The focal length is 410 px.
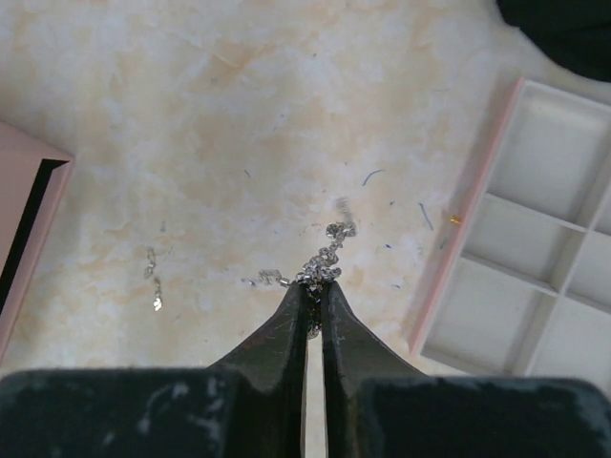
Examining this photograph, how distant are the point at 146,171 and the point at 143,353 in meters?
0.17

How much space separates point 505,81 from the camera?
0.31 meters

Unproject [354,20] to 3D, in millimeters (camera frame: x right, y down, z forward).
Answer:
(39, -166, 326)

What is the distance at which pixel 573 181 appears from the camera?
30.2 centimetres

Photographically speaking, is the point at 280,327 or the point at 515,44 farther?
the point at 515,44

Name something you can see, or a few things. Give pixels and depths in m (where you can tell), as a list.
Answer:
- beige compartment tray (592, 250): 0.306 m
- tangled silver chain (331, 250)

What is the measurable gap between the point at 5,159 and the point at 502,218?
1.246 feet

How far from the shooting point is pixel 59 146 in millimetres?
384

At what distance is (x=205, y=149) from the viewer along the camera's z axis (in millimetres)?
359

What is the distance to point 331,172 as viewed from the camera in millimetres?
341

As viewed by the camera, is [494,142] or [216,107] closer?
[494,142]

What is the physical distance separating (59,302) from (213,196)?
0.19 meters

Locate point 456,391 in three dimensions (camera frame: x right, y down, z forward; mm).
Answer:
(12, 13, 32)

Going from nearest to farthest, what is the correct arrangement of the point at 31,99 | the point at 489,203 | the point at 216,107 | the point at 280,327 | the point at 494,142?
the point at 280,327, the point at 494,142, the point at 489,203, the point at 216,107, the point at 31,99

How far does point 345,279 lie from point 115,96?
0.26m

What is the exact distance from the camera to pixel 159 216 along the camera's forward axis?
0.37m

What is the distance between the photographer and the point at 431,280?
334mm

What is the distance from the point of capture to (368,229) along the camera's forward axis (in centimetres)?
33.9
